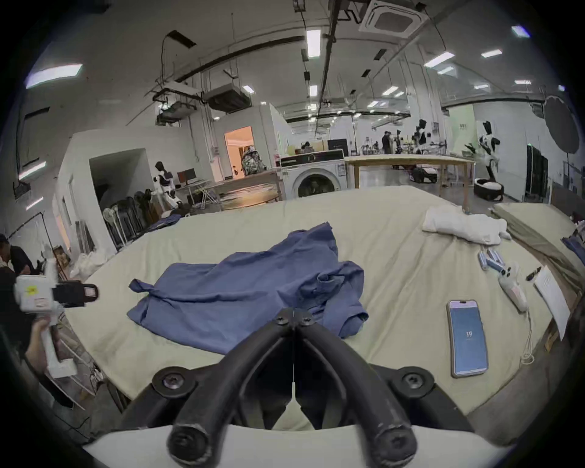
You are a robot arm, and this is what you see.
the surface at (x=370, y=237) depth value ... 50.5 cm
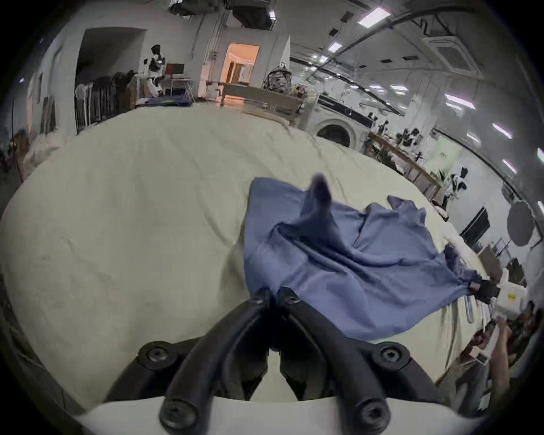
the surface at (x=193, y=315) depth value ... 13.4 cm
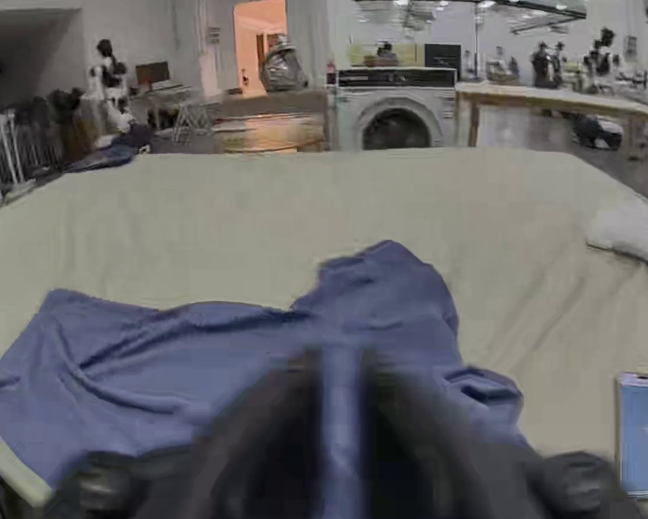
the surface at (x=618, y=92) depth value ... 257.3 cm
